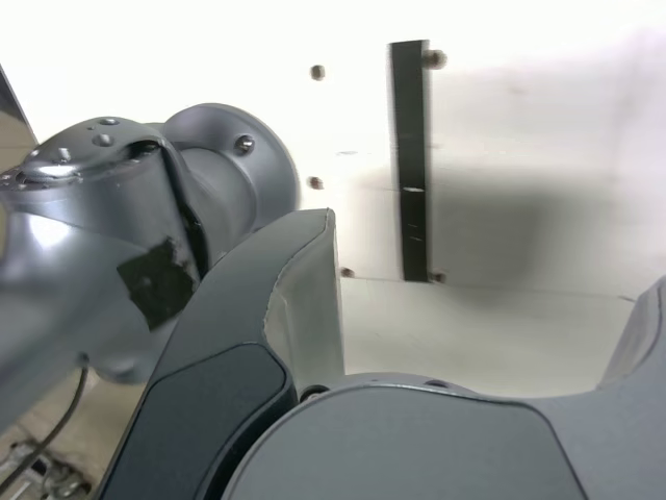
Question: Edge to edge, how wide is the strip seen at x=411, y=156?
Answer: Approximately 17 millimetres.

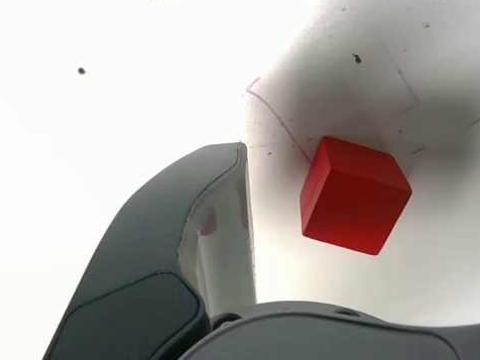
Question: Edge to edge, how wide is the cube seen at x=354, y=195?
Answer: Approximately 51 millimetres.

